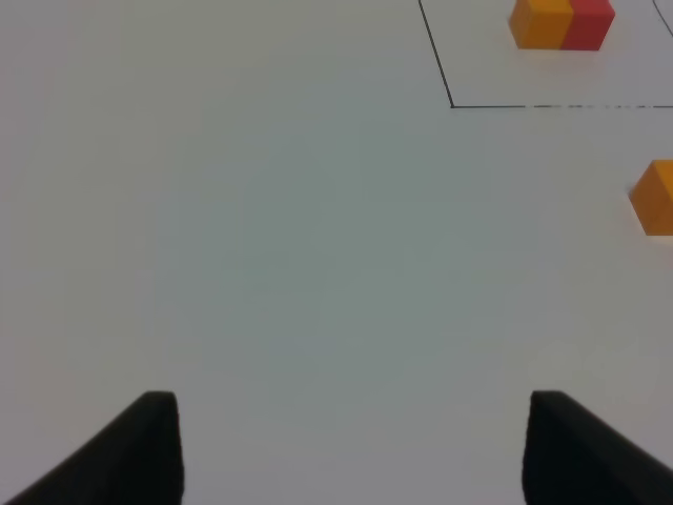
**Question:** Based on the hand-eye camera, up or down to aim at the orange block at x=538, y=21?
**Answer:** up

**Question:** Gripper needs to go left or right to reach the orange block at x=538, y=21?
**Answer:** right

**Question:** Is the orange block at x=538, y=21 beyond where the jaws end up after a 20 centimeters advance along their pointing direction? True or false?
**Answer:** true

